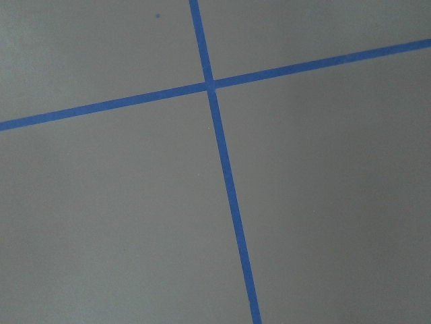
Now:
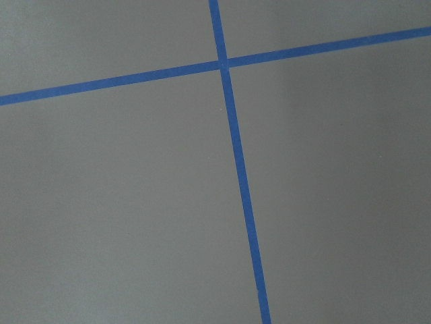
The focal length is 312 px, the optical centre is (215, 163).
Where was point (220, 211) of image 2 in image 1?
[211, 224]
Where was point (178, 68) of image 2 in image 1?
[167, 91]
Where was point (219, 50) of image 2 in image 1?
[206, 72]
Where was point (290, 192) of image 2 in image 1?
[277, 204]
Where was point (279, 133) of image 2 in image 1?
[264, 148]
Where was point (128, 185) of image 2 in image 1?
[124, 202]
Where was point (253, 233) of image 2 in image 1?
[243, 243]
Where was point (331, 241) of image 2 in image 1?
[317, 249]
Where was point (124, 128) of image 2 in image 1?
[118, 149]
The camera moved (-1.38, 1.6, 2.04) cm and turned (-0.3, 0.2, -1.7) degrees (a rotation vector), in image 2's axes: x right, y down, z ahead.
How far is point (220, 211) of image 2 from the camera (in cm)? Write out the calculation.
Match in image 1: (211, 224)
Lens distortion: small
Corrected for the turn = (211, 224) rotated by (0.3, -0.2, 1.7) degrees = (208, 222)
Disparity in x = 208 - 220 = -12 px
Pixels from centre = 208 - 215 = -7 px
Depth = (focal length * move right - pixels from centre * move ahead) / disparity = (312 * (-1.38) - (-7) * 2.04) / (-12) = (-430.56 - (-14.28)) / (-12) = -416.28 / (-12) = 34.7 cm
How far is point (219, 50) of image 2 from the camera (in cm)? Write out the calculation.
Match in image 1: (206, 72)
Lens distortion: small
Corrected for the turn = (206, 72) rotated by (0.3, -0.2, 1.7) degrees = (208, 70)
Disparity in y = 70 - 50 = 20 px
Pixels from centre = 70 - 163 = -93 px
Depth = (focal length * move down - pixels from centre * move ahead) / disparity = (312 * 1.6 - (-93) * 2.04) / 20 = (499.2 - (-189.72)) / 20 = 688.92 / 20 = 34.4 cm
